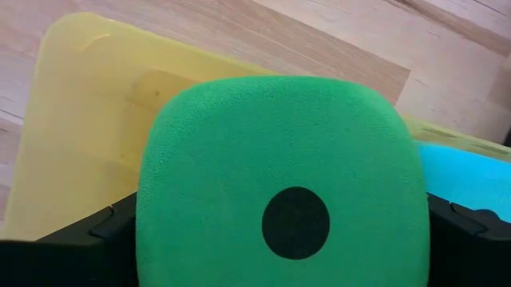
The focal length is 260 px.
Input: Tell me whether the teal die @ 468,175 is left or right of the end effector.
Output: right
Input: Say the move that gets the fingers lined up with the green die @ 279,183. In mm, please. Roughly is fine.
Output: left by 4 / up by 24
